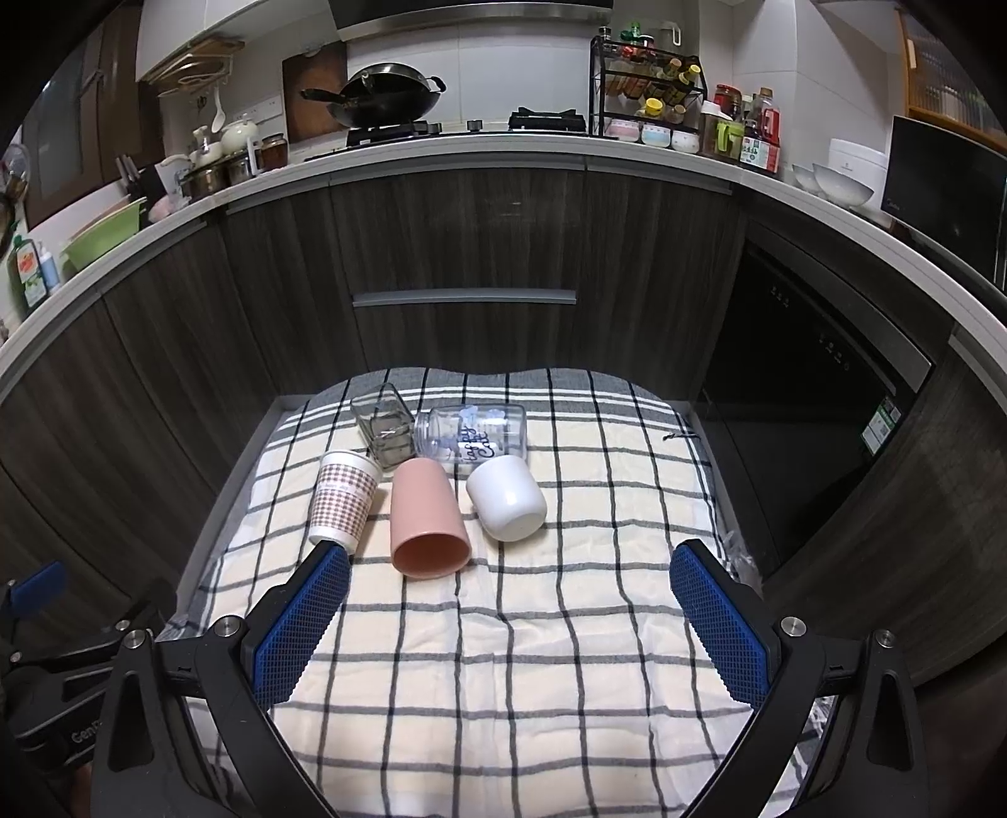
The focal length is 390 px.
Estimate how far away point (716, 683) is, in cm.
26.1
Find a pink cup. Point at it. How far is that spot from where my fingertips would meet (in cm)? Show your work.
Where the fingertips would meet: pixel (512, 539), depth ≈ 12.9 cm
Pink cup: pixel (428, 522), depth ≈ 31.9 cm
Ahead = object depth - fingertip depth = 31.9 - 12.9 = 19.0 cm
Right of the fingertips ≈ -6.9 cm
Down from the fingertips ≈ 4.0 cm
Distance = sqrt(ahead^2 + right^2 + down^2) = sqrt(19.0^2 + (-6.9)^2 + 4.0^2) = 20.6 cm
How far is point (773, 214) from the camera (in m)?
0.576
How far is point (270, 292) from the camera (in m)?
0.906
